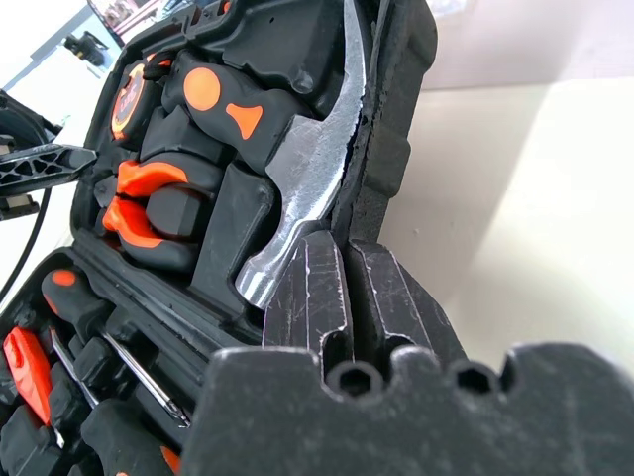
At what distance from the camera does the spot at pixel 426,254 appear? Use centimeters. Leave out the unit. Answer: 13.6
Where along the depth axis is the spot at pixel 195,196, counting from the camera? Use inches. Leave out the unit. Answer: 6.8
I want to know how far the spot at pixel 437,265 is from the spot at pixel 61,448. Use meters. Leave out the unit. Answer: 0.175
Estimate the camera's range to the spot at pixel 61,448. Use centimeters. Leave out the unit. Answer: 16.7
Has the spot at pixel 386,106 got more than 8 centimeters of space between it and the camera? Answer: yes
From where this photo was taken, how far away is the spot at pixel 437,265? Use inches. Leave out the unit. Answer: 5.2
